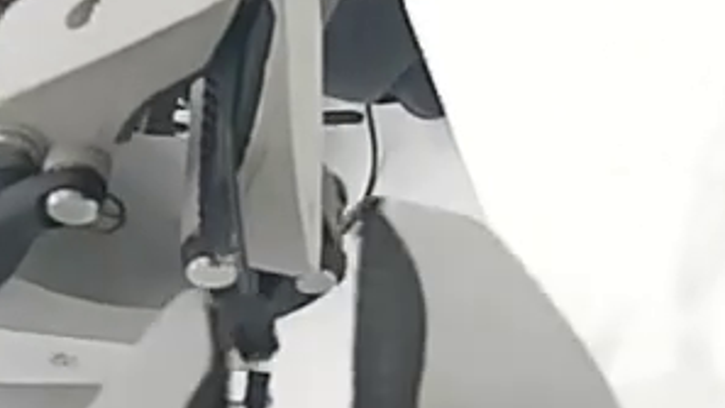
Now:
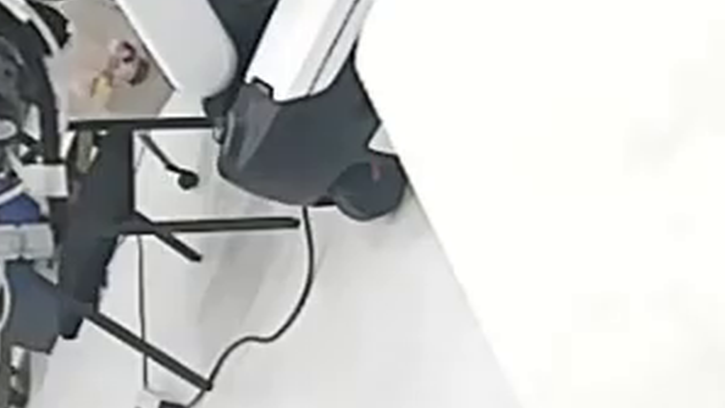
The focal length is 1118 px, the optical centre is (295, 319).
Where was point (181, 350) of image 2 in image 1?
hidden
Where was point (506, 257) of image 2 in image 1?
[549, 277]
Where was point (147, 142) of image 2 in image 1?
hidden
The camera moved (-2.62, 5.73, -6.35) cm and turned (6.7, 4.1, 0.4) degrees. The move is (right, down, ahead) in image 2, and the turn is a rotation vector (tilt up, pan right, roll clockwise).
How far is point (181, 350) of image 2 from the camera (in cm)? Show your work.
Match in image 1: hidden, so can't triangulate
Depth by eye ≈ 314.4 cm
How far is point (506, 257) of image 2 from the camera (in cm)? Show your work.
Match in image 1: (549, 277)
Lens distortion: small
Corrected for the turn = (549, 277) rotated by (-6.7, -4.1, -0.4) degrees = (467, 406)
Parallax in y = 406 − 257 = 149 px
Pixels from centre = 406 − 319 = 87 px
Depth = (focal length × move down − pixels from centre × move ahead) ÷ parallax = (1118 × 5.73 − 87 × (-6.35)) ÷ 149 = (6406.14 − (-552.45)) ÷ 149 = 6958.59 ÷ 149 = 46.7 cm
